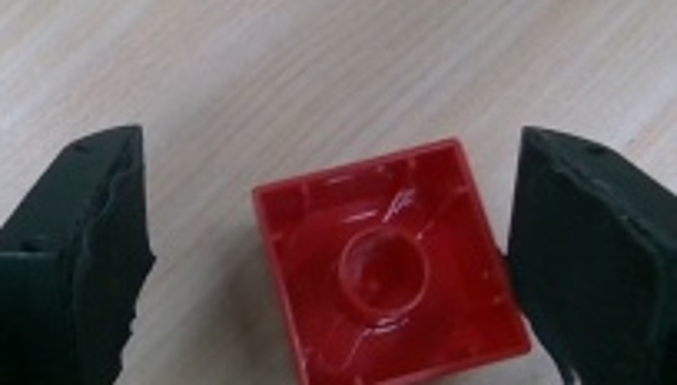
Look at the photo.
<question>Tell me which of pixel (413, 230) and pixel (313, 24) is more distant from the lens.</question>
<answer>pixel (313, 24)</answer>
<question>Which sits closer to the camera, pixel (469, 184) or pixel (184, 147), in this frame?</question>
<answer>Pixel (469, 184) is nearer the lens.</answer>
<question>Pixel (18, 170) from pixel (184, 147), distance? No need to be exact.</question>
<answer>31 mm</answer>
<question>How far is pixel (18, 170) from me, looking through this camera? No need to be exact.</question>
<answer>Close to 126 mm.</answer>
